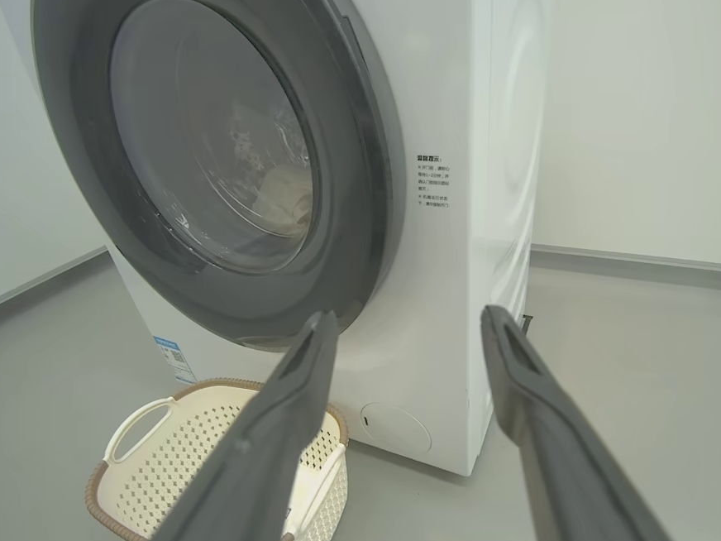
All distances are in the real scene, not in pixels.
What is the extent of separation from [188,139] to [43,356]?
792 mm

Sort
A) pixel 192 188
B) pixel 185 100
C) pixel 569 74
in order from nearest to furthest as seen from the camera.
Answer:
pixel 185 100 < pixel 192 188 < pixel 569 74

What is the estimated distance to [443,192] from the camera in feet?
1.170

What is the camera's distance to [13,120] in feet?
3.785

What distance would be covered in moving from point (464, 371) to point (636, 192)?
2.328 feet

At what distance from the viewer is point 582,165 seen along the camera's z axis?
0.885 m

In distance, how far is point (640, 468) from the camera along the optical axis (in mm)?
551

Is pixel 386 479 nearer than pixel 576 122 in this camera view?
Yes

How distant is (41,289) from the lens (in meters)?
1.377

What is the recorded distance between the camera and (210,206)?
61.3 cm

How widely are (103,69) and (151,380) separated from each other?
624mm

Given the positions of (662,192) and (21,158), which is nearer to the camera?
(662,192)

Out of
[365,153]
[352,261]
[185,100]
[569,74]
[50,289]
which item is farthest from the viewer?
[50,289]

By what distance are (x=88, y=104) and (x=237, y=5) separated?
27.6 centimetres

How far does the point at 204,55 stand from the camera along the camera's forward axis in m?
0.477

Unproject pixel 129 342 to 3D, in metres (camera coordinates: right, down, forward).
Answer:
(-0.542, 0.170, 1.039)

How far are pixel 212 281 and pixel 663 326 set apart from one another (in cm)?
87.1

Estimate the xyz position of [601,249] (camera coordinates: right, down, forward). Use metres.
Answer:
(0.598, -0.051, 0.957)

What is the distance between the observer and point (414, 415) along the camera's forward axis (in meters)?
0.541

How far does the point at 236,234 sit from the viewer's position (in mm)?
602

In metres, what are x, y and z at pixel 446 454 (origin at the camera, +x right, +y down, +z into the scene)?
(0.119, 0.253, 0.553)

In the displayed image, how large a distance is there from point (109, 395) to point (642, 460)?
0.974m

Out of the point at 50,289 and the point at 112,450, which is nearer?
the point at 112,450
